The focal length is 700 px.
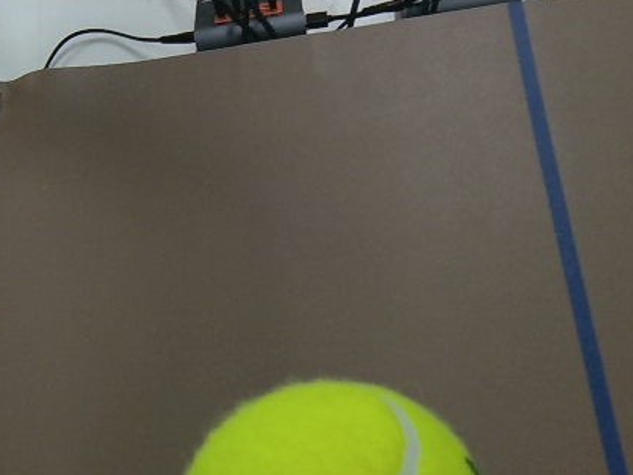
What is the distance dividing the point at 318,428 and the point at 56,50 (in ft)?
1.912

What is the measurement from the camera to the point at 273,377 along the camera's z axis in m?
0.429

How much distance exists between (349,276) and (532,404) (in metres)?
0.129

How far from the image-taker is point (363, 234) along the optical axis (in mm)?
448

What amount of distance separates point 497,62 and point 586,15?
67 millimetres

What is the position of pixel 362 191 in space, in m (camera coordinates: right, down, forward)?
(0.029, -0.030, 0.456)

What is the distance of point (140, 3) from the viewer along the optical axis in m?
0.629

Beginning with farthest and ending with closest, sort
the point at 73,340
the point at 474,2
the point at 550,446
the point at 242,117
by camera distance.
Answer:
the point at 474,2, the point at 242,117, the point at 73,340, the point at 550,446

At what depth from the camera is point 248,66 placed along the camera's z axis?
48.7 cm

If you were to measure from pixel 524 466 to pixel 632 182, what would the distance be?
7.25 inches

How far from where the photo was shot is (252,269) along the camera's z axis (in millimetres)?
449

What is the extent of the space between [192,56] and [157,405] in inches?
9.53

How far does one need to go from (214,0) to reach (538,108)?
0.277 meters

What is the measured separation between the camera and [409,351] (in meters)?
0.427

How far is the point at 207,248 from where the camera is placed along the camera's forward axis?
45.5cm

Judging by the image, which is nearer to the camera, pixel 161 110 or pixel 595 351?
pixel 595 351

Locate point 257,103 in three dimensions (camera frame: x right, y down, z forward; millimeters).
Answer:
(-41, -92, 479)

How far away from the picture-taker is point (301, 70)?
0.483m

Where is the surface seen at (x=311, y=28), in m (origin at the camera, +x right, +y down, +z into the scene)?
(-0.004, -0.176, 0.586)

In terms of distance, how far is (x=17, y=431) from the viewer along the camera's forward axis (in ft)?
1.424

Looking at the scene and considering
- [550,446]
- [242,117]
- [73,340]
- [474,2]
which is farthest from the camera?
[474,2]

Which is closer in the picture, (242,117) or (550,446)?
(550,446)
